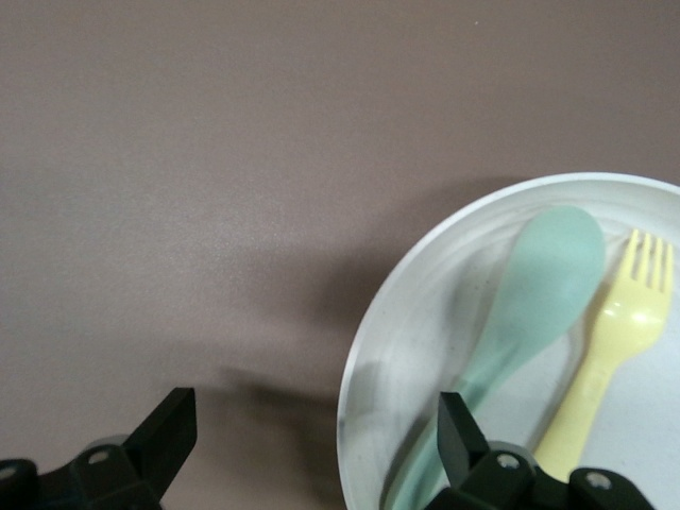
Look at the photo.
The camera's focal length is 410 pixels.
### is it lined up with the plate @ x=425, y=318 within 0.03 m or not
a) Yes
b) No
b)

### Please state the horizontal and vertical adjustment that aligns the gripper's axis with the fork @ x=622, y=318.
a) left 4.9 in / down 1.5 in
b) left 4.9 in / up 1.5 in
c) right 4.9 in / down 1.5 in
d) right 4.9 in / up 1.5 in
d)

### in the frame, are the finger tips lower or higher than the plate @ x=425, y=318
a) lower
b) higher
a)

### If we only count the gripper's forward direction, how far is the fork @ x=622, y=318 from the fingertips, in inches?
0.3 in

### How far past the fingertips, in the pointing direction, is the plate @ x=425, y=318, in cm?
1.8 cm

